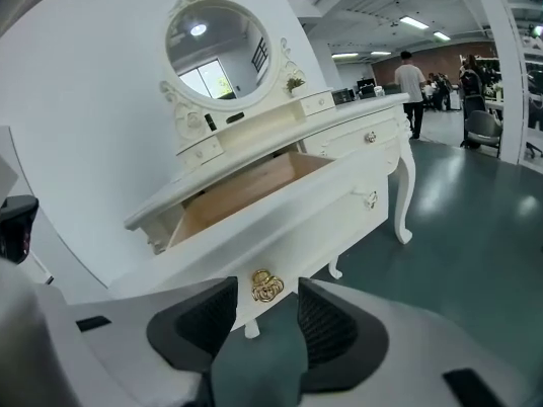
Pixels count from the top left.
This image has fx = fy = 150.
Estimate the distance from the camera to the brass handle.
14.0 centimetres
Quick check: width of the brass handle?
3.1 centimetres
